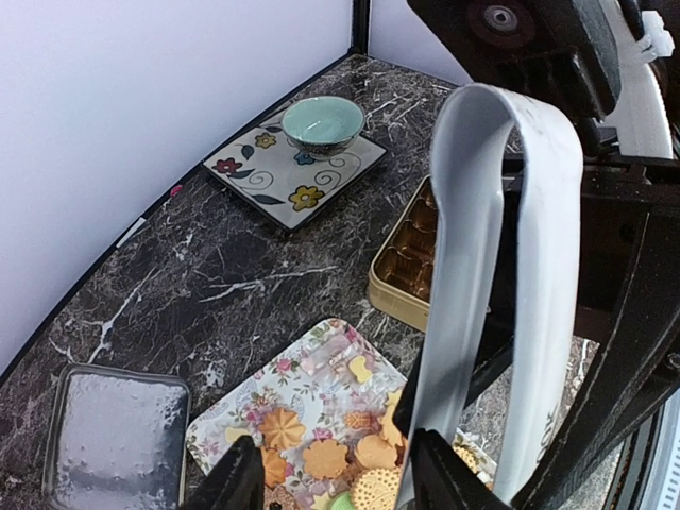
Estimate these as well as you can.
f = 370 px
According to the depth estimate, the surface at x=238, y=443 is 8 cm from the camera.
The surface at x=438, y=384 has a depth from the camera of 8 cm.
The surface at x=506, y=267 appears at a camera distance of 11 cm.
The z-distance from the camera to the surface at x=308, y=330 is 39 cm.
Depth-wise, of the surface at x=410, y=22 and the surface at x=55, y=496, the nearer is the surface at x=55, y=496.
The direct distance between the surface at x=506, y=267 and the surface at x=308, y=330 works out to 31 cm.
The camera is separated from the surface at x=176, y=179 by 55 cm.
